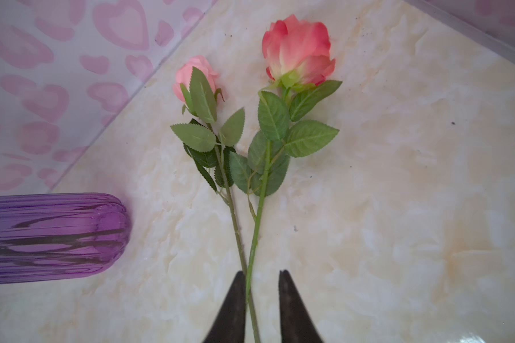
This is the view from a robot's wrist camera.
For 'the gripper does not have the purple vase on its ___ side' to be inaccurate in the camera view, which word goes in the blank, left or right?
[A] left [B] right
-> [A] left
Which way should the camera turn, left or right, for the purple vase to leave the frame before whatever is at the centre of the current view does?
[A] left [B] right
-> [B] right
